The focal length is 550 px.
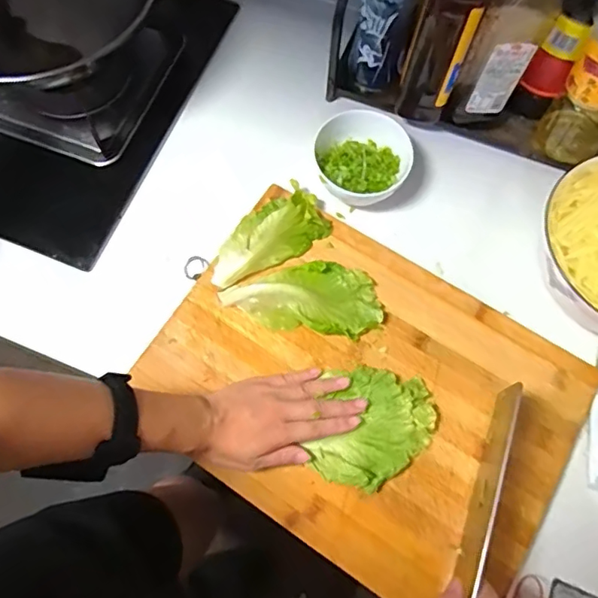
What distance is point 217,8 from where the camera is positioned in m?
0.72

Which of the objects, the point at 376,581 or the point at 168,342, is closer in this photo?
the point at 376,581

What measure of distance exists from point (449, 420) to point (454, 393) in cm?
3.0

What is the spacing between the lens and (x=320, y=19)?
0.75 m

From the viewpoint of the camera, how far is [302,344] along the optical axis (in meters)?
0.59

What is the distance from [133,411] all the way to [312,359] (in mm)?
207

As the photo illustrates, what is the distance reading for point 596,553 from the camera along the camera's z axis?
1.792 feet

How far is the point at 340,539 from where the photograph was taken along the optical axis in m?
0.53

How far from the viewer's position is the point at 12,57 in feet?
2.09

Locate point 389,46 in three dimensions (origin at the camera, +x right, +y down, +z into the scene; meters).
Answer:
(0.104, -0.293, 0.620)

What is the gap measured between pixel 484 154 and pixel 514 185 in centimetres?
5.3

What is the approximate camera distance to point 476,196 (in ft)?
2.21

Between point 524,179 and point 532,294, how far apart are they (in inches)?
5.76

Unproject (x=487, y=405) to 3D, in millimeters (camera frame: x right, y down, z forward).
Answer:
(189, 106, 565)

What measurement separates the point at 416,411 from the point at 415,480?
6.6 centimetres

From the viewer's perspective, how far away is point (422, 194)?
0.67m

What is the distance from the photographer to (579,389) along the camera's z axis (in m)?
0.58

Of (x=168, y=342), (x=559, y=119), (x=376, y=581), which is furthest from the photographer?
(x=559, y=119)

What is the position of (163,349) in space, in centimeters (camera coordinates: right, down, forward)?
(-14.3, 5.3, 57.6)

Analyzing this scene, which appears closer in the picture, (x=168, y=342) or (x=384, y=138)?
(x=168, y=342)

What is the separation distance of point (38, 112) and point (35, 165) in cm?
6.7

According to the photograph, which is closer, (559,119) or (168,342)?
(168,342)

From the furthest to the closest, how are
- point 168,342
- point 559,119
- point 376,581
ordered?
1. point 559,119
2. point 168,342
3. point 376,581
